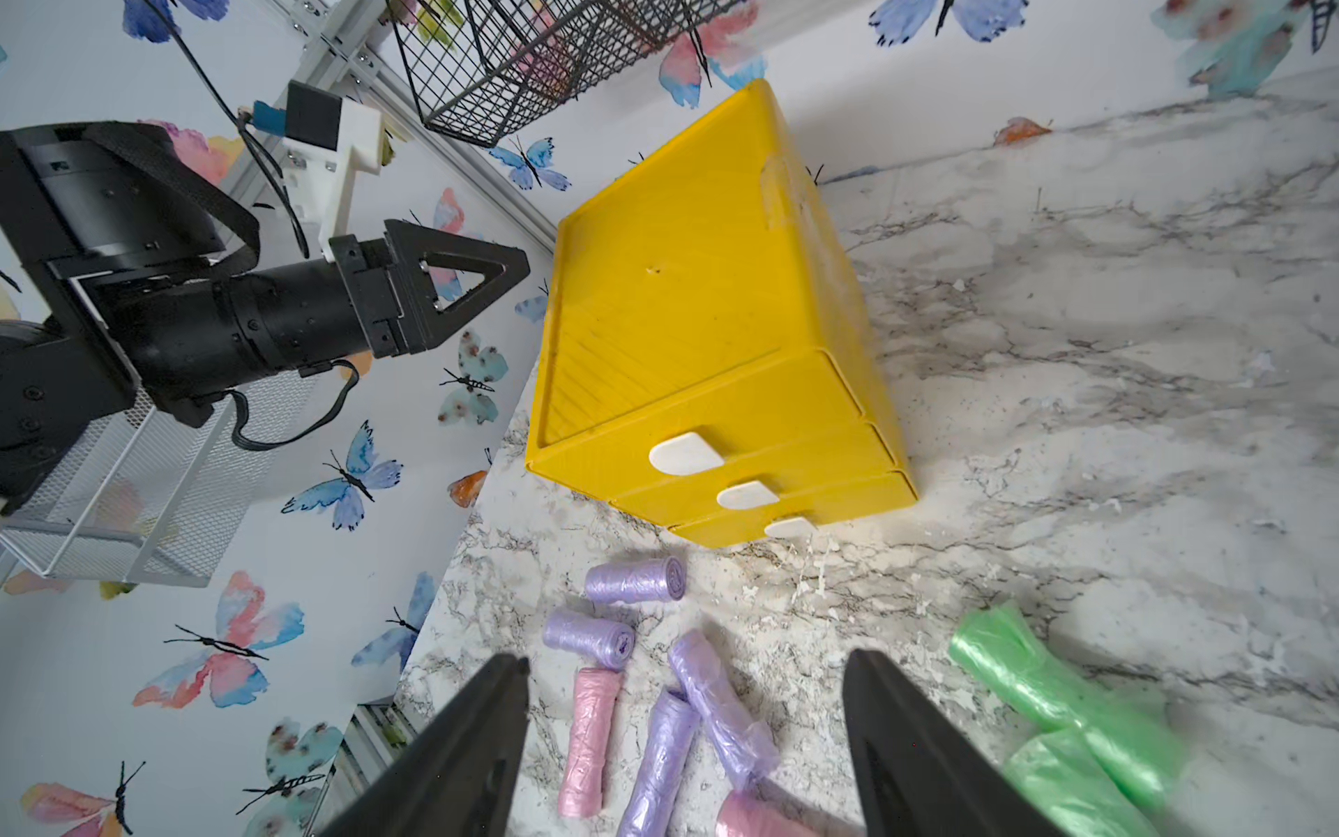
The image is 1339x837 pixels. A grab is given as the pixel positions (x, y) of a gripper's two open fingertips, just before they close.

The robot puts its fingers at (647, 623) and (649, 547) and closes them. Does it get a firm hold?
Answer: Yes

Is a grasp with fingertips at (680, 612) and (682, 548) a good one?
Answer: No

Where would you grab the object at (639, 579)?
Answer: [[640, 616], [642, 555]]

